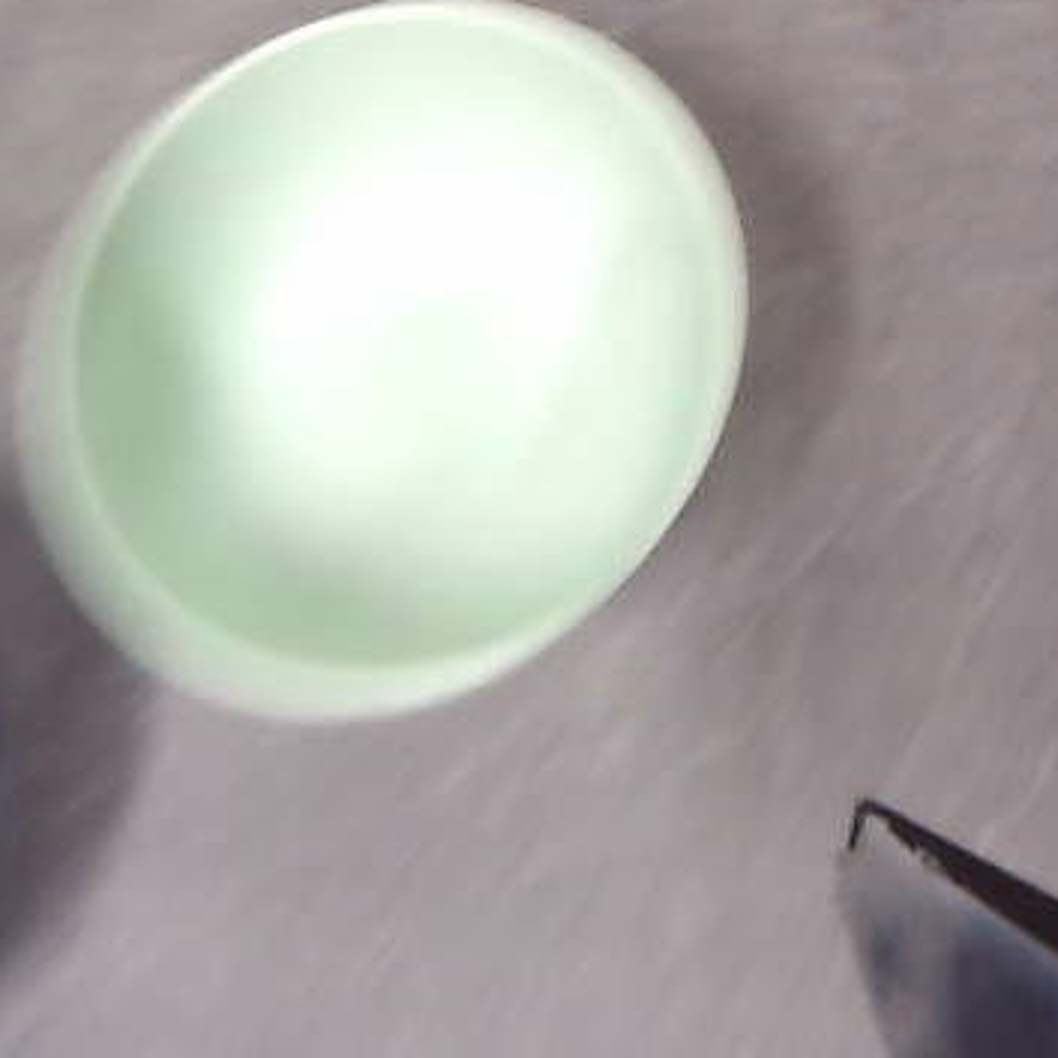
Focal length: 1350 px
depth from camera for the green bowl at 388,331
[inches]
About 12.0 inches.

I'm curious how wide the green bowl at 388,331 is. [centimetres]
About 17.1 centimetres.

